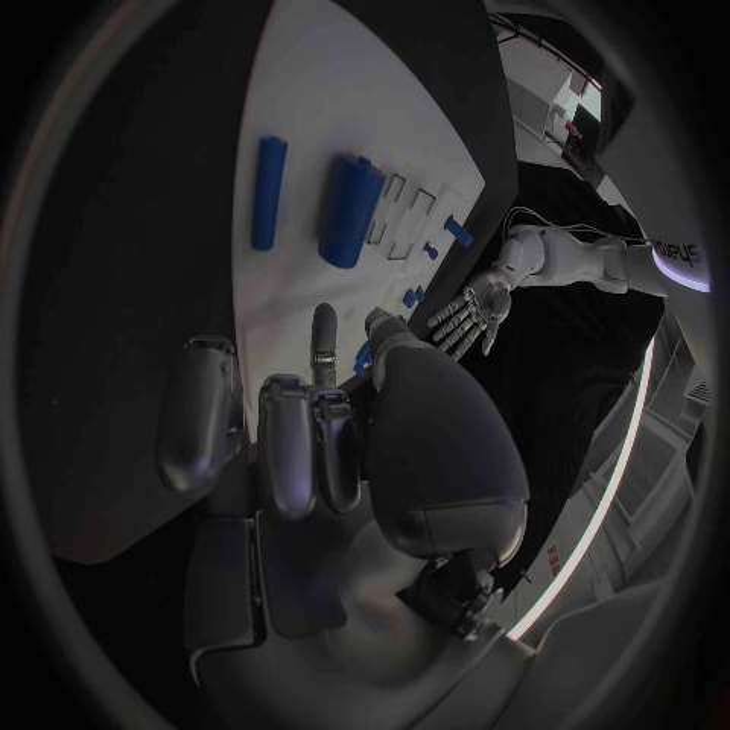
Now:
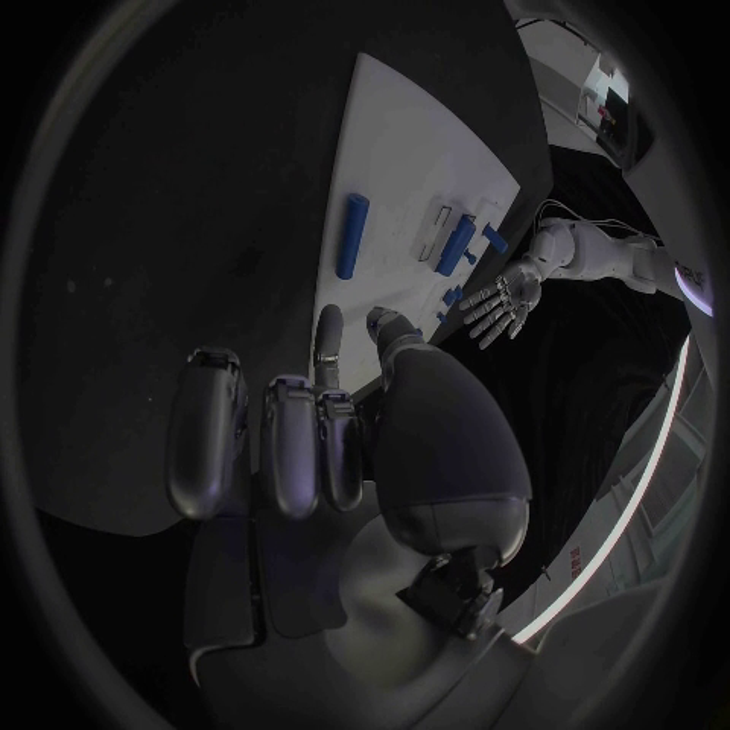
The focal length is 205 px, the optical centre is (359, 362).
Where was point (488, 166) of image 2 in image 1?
[453, 145]
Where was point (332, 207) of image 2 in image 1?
[241, 153]
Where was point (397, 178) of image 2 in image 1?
[334, 127]
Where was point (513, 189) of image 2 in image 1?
[478, 183]
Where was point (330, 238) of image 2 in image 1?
[242, 196]
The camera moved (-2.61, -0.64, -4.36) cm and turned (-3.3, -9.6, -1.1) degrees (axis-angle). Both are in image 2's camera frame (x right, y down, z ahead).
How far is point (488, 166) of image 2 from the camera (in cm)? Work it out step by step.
Match in image 1: (453, 145)
Lens distortion: too large to triangulate
Depth ≈ 17.5 cm
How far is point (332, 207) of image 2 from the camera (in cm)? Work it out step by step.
Match in image 1: (241, 153)
Lens distortion: too large to triangulate
Depth ≈ 11.7 cm
